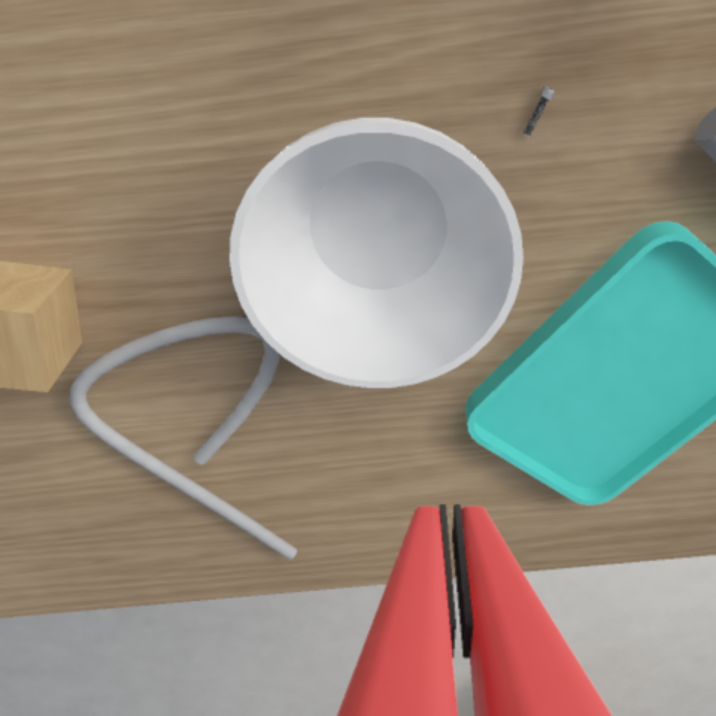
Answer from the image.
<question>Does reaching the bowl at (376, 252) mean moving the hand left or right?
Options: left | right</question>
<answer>left</answer>
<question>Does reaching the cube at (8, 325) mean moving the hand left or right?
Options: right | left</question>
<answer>left</answer>
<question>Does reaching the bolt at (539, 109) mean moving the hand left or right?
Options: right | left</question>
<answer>right</answer>
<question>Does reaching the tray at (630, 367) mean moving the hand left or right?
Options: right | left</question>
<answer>right</answer>
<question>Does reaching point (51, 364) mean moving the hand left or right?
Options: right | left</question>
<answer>left</answer>
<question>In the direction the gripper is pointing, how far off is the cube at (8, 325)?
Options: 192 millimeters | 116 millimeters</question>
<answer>116 millimeters</answer>
